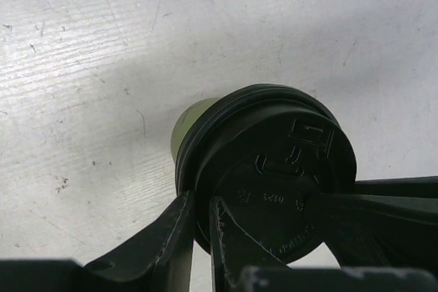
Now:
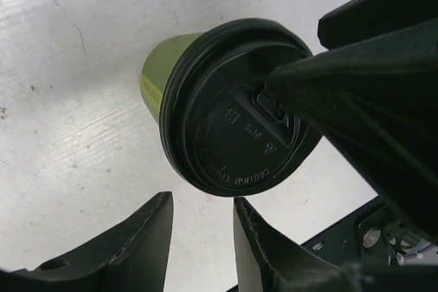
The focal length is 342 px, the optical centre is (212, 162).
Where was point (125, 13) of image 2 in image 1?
[186, 103]
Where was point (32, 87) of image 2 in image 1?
[93, 163]
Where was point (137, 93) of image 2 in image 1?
hidden
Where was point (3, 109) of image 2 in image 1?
[65, 180]
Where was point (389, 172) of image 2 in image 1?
moved
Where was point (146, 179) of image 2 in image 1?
hidden
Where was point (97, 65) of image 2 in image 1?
[154, 147]
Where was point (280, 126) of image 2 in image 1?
moved
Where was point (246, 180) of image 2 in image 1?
moved
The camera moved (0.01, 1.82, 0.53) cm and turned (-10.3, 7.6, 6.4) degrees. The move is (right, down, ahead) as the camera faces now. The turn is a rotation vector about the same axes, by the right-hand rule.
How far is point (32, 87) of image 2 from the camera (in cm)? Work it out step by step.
Same point in image 1: (93, 163)
Lens distortion: small
Corrected for the turn = (93, 163) rotated by (10.3, -7.6, -6.4) degrees = (35, 116)
Parallax in y = 116 - 87 = 29 px
Pixels from centre = 116 - 162 = -46 px
Depth = (focal length * move down - pixels from centre * move ahead) / parallax = (342 * 1.82 - (-46) * 0.53) / 29 = (622.44 - (-24.38)) / 29 = 646.82 / 29 = 22.3 cm
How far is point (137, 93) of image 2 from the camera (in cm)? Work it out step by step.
Same point in image 1: hidden, so can't triangulate
Estimated depth: about 25.4 cm
